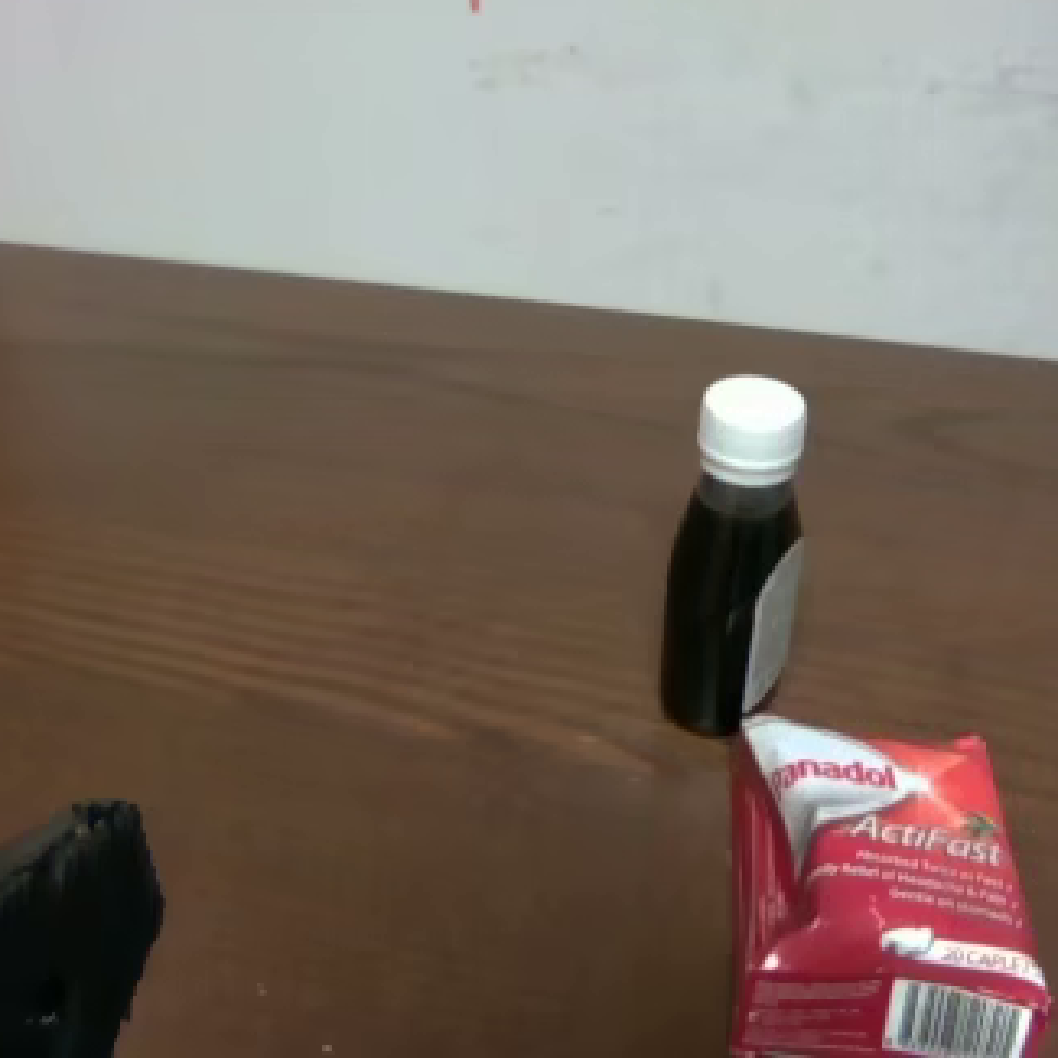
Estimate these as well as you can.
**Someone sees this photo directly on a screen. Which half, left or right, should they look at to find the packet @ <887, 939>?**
Right.

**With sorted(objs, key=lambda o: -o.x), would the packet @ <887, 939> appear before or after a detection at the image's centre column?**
Before.

